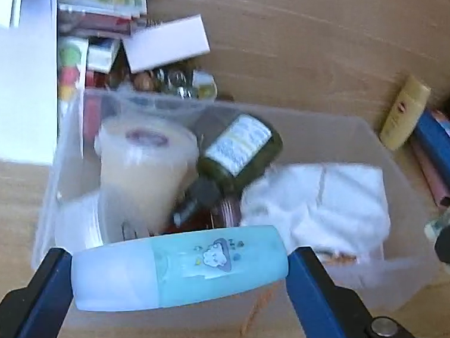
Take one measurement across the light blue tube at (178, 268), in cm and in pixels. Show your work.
Physical span ≈ 2.3 cm
Edge pixels: (174, 233), (184, 305)
Apparent span = √((184 − 174)² + (305 − 233)²) = 73 px
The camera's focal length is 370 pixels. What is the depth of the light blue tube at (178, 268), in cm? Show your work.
Depth = focal length × physical span / apparent span = 370 × 2.3 / 73 = 11.7 cm
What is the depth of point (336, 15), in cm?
36.5
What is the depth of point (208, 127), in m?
0.299
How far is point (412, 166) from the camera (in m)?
0.418
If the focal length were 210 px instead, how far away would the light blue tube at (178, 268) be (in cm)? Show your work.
Depth = focal length × physical span / apparent span = 210 × 2.3 / 73 = 6.6 cm
